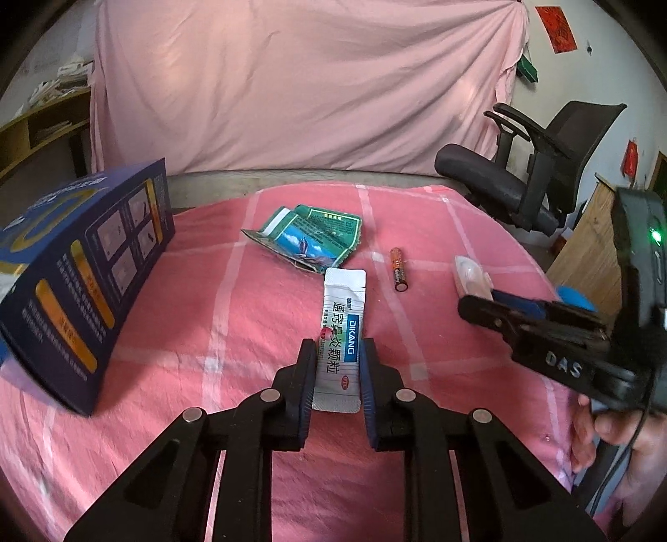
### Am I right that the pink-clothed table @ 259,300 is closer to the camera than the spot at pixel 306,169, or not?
Yes

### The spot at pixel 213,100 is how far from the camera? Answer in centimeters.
Close to 72 centimeters.

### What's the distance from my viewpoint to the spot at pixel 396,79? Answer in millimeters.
About 766 millimeters from the camera.

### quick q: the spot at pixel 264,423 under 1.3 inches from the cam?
No

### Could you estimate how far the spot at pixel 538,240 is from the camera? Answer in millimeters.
1401 millimeters, roughly.

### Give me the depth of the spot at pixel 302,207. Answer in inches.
About 8 inches.

